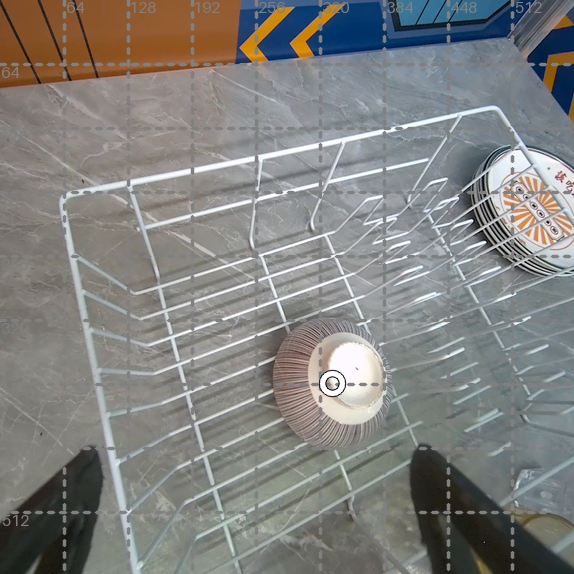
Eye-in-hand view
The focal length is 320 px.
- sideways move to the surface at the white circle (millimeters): right: 60
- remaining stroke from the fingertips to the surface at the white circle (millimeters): 128
